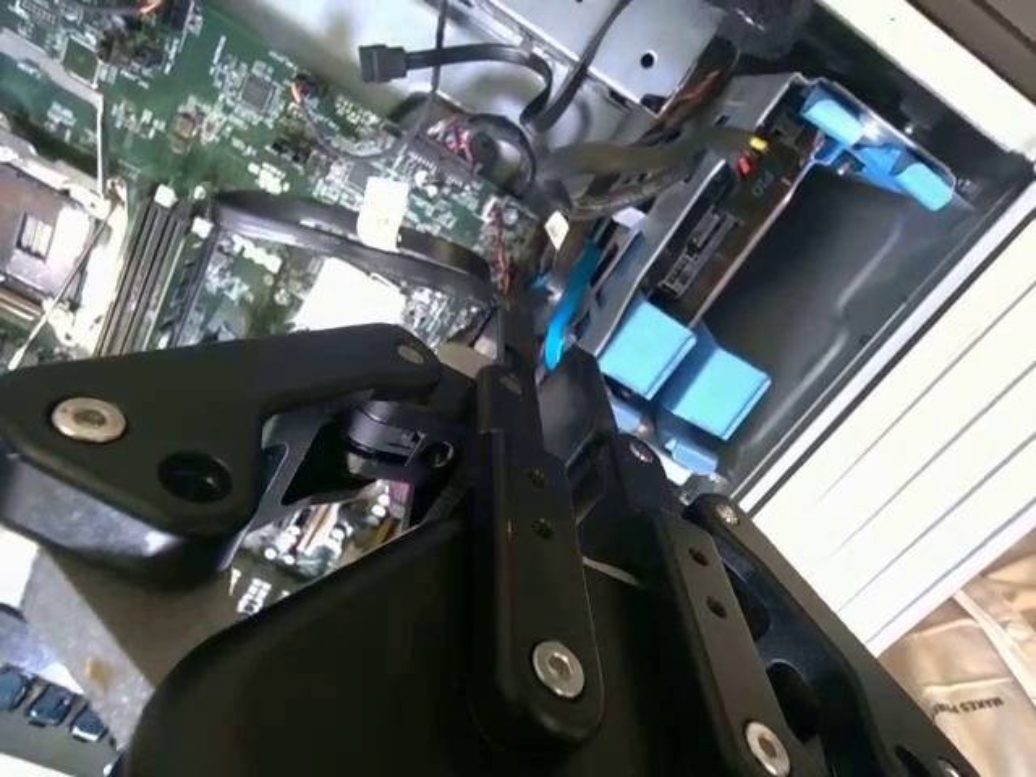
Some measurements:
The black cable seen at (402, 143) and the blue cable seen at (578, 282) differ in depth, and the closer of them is the blue cable.
